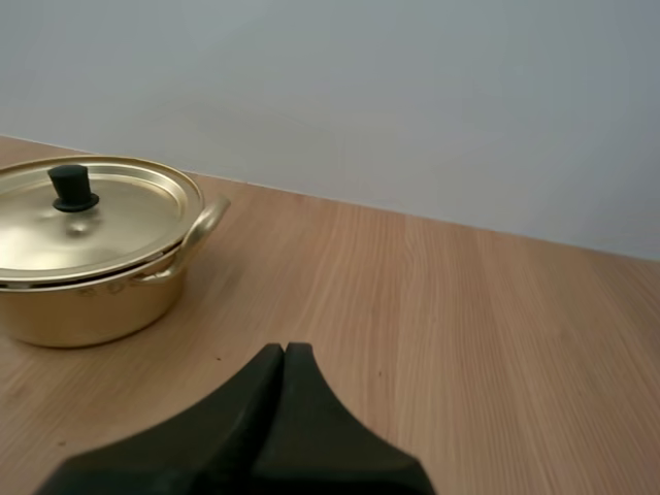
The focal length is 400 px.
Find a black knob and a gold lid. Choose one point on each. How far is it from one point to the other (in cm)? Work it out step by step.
Black knob: at (69, 179), depth ~ 25.7 cm
Gold lid: at (54, 242), depth ~ 24.1 cm
Offset across the image ~ 4.1 cm
Depth offset = 25.7 - 24.1 = 1.6 cm
Straight-line distance = sqrt(offset across the image**2 + depth offset**2) = sqrt(4.1**2 + 1.6**2) = 4.4 cm
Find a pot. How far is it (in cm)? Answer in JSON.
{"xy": [99, 239], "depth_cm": 25.0}
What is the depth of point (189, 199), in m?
0.302
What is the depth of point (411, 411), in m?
0.257
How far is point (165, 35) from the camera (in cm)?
42.3
